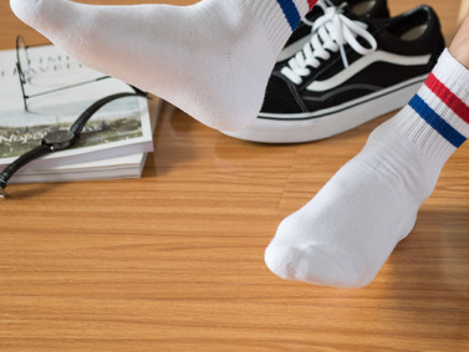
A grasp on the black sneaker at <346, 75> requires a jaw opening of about 0.11 m.
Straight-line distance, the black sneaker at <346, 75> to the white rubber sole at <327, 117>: 0.05 m.
